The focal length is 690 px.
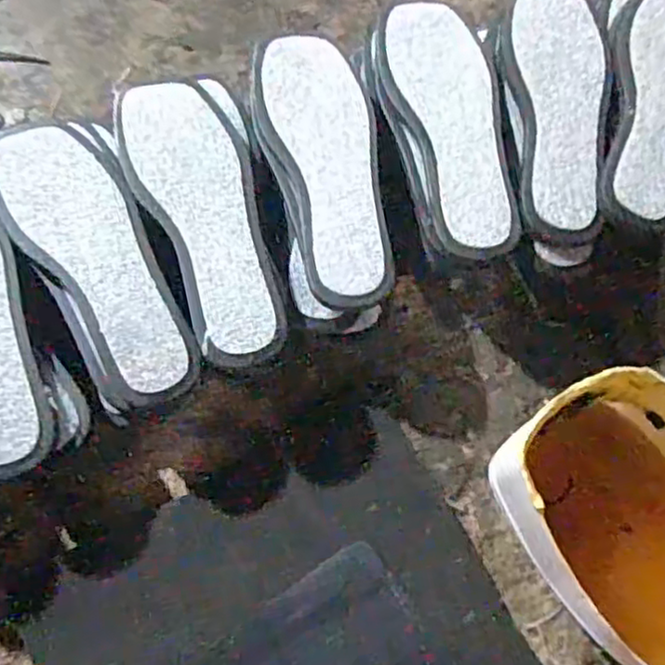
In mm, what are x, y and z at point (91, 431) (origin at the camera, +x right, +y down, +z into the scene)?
(-168, 69, 479)

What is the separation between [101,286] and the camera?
1.586ft

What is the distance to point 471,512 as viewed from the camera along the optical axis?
1.731 ft

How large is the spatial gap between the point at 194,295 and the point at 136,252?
0.179ft

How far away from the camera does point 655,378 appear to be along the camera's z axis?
0.43 metres

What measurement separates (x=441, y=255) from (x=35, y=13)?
1.544 feet

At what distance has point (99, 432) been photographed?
48.0 cm

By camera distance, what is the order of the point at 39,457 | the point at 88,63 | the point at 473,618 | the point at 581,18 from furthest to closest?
the point at 88,63 → the point at 581,18 → the point at 473,618 → the point at 39,457

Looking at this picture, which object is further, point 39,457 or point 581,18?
point 581,18

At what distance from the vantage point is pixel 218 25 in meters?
0.68

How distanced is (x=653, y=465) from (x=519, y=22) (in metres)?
0.36

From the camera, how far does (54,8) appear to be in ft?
2.24

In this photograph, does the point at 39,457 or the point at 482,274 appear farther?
the point at 482,274

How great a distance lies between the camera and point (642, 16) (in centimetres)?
57.4

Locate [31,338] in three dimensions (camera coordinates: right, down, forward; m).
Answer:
(-0.210, 0.004, 0.480)

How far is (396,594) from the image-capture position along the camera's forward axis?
512mm

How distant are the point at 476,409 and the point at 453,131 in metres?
0.22

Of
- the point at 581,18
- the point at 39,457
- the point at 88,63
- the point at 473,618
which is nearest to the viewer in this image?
the point at 39,457

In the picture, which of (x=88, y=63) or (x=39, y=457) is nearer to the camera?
(x=39, y=457)

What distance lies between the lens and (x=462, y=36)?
0.56 metres

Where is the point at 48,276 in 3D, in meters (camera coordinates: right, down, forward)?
(-0.202, -0.040, 0.491)

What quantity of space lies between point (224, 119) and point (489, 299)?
0.25m

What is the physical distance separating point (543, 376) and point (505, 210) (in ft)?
0.44
